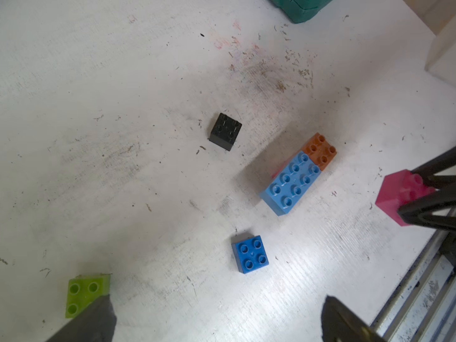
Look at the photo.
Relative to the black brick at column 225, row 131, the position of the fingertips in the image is lower.
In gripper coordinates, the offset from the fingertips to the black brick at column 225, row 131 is 1.1cm to the right, 2.9cm up and 20.1cm forward.
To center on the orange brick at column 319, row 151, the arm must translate right.
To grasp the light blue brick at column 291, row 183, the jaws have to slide right.
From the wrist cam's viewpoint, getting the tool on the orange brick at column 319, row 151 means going up.
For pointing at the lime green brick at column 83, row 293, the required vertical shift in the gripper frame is down.
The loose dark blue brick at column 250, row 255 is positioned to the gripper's right.
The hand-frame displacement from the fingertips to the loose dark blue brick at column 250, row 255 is 3.6cm to the right, 7.9cm down and 11.4cm forward.
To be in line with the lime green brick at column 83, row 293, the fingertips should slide 12.5cm to the left.
